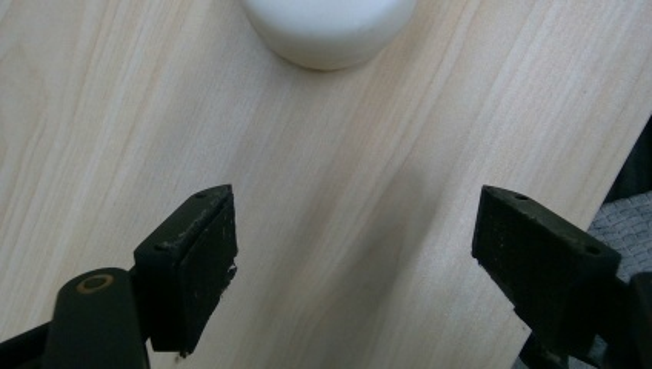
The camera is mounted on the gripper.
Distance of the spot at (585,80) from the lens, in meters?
Looks like 0.130 m.
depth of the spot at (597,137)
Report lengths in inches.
Somewhere near 5.2 in.
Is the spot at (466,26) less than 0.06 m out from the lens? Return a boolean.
False
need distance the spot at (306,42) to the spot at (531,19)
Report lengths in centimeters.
That's roughly 9.2 cm.
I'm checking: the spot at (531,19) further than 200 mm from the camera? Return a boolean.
False
